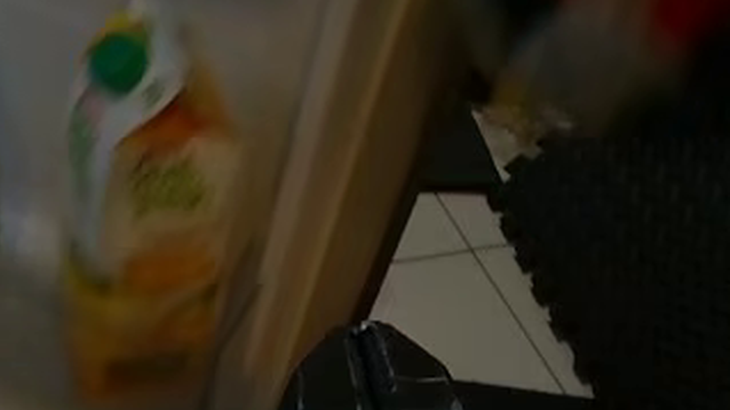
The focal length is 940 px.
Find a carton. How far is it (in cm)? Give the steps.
Location: (147, 214)
Edges: (72, 198), (239, 198)
Size in the image = 239 - 72 = 167 px
Actual size ≈ 6.7 cm
Depth = focal length * actual size / size in the image = 940 * 6.7 / 167 = 37.7 cm
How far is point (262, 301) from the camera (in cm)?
42.5
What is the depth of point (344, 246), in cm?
39.5
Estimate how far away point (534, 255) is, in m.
1.14
